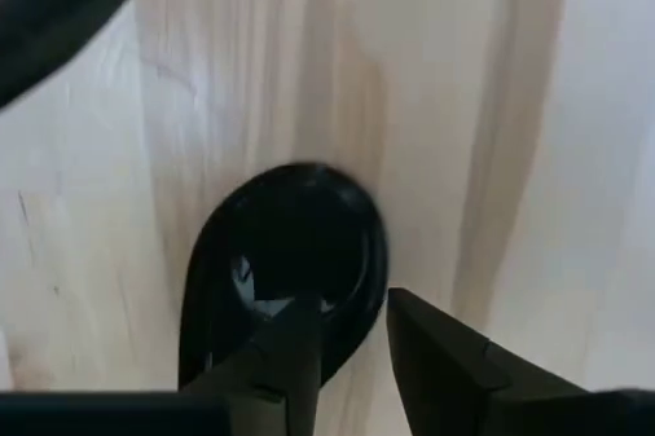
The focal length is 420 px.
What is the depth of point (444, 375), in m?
0.071
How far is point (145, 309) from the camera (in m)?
0.128
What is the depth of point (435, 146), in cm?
11.5
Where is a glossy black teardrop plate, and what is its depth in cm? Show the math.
Position in the image: (291, 243)
Edge pixels: (188, 274), (386, 274)
Span in the image = 386 - 188 = 198 px
True span: about 5.2 cm
Distance = focal length * true span / span in the image = 420 * 5.2 / 198 = 11.0 cm
